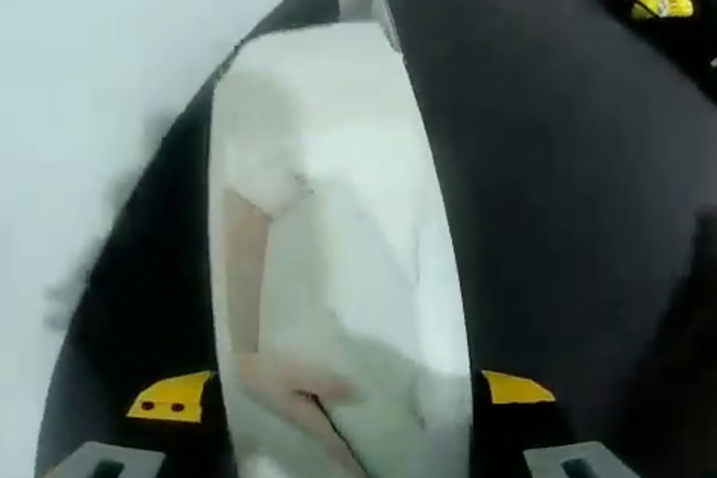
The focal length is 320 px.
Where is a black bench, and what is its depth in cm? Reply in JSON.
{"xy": [576, 175], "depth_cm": 14.9}
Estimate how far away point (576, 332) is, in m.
0.130
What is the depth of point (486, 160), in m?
0.155
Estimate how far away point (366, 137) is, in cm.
9.5
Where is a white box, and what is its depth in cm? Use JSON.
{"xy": [340, 248], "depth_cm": 8.5}
